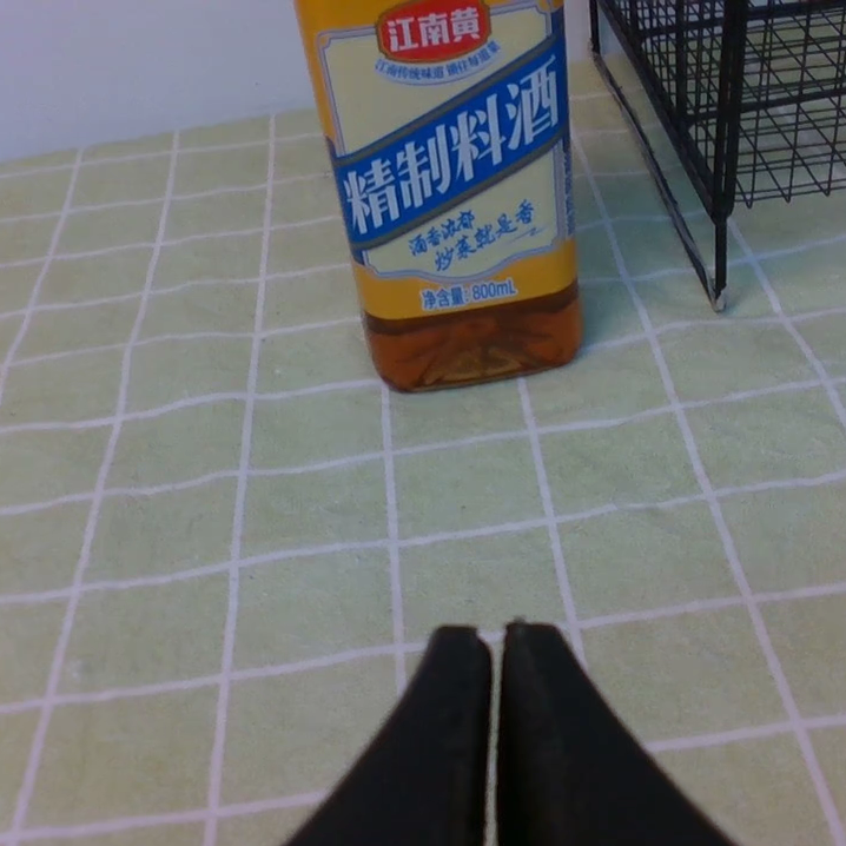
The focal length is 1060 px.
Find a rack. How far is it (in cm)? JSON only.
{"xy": [799, 133], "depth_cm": 46.9}
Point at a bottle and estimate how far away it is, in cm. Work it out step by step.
Position in the image: (437, 72)
Endpoints: (338, 196), (570, 182)
Span in pixels = sqrt((570 - 338)**2 + (196 - 182)**2) = 232 px
Physical span ~ 7.1 cm
Depth = focal length * physical span / span in pixels = 1060 * 7.1 / 232 = 32.4 cm
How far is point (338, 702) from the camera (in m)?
0.277
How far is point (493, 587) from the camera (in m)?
0.301
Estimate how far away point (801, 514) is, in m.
0.308
